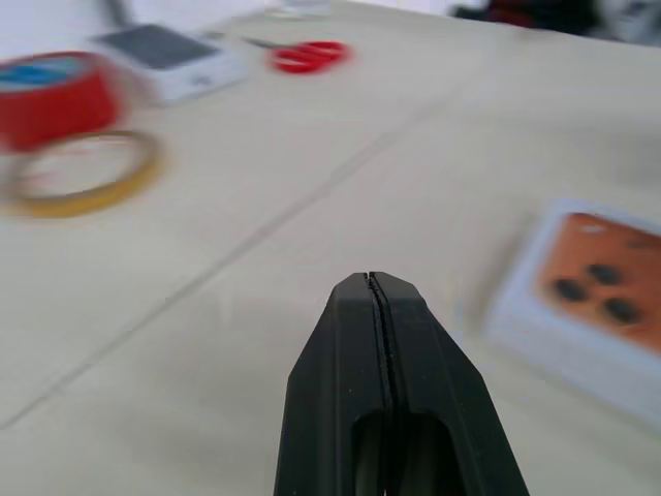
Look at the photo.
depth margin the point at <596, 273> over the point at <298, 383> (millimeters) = 116
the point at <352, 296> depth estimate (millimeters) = 81
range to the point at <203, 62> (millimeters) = 408
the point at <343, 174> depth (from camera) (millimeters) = 295
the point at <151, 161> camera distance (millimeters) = 319
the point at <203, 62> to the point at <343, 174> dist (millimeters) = 223
